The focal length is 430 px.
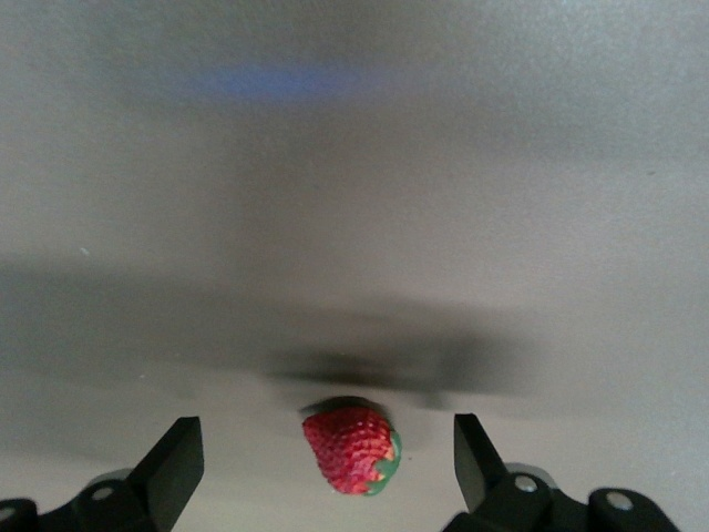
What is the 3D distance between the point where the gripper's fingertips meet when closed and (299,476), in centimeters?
5.7

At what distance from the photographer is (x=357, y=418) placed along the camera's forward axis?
0.163m

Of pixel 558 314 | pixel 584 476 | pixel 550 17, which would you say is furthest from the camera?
pixel 584 476

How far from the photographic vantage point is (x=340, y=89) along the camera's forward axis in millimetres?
109

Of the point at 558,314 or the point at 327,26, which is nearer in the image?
the point at 327,26

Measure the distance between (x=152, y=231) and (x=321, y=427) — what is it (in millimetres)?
94

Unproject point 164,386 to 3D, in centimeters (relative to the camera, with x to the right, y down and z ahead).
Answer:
(-7.9, 4.9, 17.5)

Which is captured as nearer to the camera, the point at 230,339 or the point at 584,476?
the point at 230,339

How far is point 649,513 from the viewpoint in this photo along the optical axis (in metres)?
0.092

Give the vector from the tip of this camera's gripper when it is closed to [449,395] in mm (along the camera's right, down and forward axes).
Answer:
(47, -10, 3)

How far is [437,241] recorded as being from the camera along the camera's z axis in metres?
0.131

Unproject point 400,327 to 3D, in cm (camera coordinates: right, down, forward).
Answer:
(1.5, 2.1, 15.0)

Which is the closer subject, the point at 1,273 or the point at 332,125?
the point at 332,125

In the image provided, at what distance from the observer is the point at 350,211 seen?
128mm

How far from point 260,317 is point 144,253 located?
44 mm

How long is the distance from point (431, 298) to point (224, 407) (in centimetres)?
10.1

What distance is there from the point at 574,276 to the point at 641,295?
0.078 ft

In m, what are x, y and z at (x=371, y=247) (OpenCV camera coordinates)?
(0.004, -0.006, 0.134)

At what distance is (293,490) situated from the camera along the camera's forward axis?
21.0 cm

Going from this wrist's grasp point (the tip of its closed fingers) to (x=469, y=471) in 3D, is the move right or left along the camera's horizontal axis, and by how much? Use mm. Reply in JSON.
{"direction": "right", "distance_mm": 45}

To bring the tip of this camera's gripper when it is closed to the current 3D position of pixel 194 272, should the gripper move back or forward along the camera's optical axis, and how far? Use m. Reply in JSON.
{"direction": "back", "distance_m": 0.021}

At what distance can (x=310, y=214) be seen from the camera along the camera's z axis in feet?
0.423

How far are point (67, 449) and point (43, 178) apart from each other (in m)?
0.144

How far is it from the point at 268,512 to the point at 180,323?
0.422ft

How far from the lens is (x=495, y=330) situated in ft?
0.485

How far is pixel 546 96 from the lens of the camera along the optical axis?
0.107 meters

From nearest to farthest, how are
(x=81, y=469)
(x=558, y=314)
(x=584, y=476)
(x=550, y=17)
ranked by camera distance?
1. (x=550, y=17)
2. (x=558, y=314)
3. (x=584, y=476)
4. (x=81, y=469)
